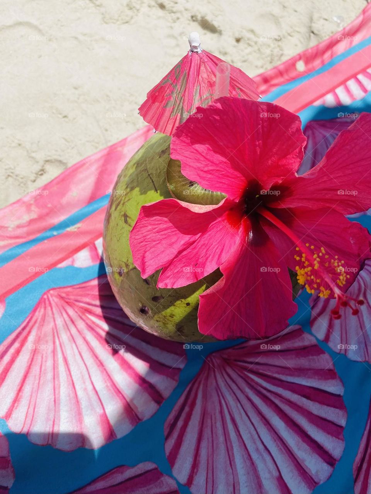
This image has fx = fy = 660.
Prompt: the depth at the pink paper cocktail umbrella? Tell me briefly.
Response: Maybe 44.3 centimeters.

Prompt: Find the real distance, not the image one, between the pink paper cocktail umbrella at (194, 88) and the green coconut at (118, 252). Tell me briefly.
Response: approx 13.3 centimeters

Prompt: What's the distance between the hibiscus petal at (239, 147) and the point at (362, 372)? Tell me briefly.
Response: 29.5 centimeters or so.

